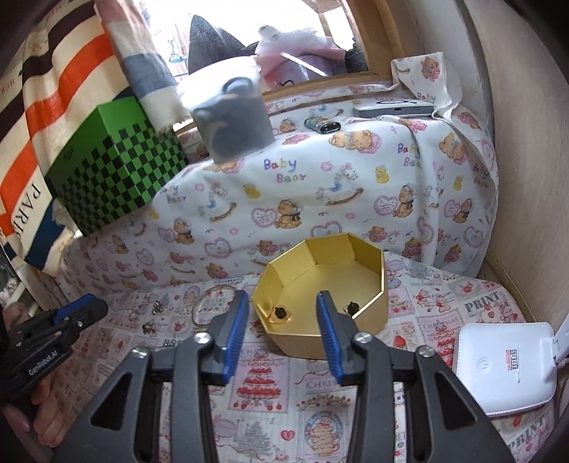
Let me check the distance from point (165, 131) to point (313, 375). Use metres.
=> 0.301
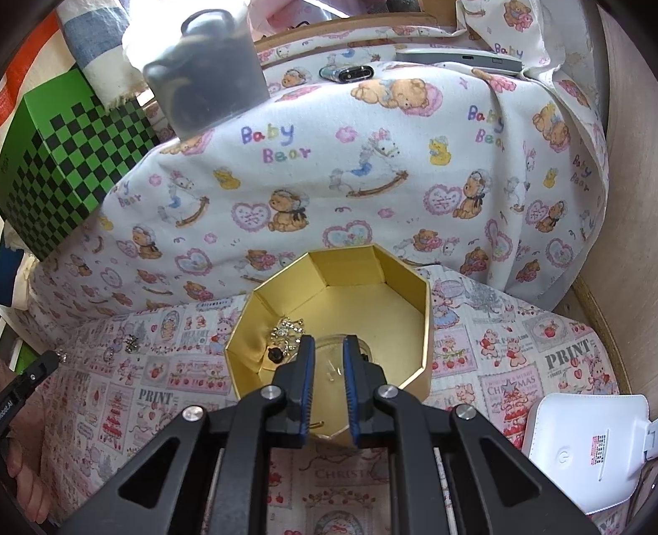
Let me check the distance from point (425, 485) to point (446, 339). Use metres.
=> 0.129
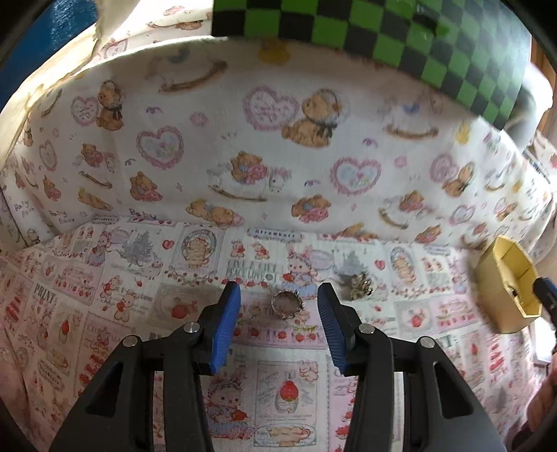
Let me check the distance from point (266, 108) to point (231, 136). Use metres.
=> 0.026
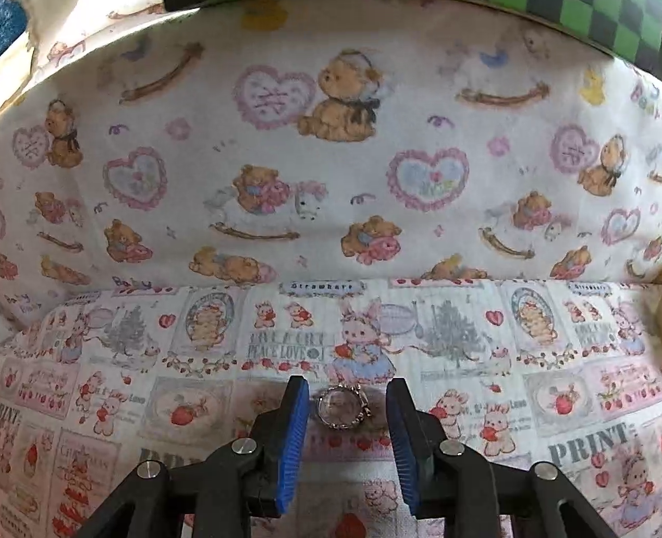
Let me check the distance from point (490, 80) to point (344, 409). Use metres.
=> 0.140
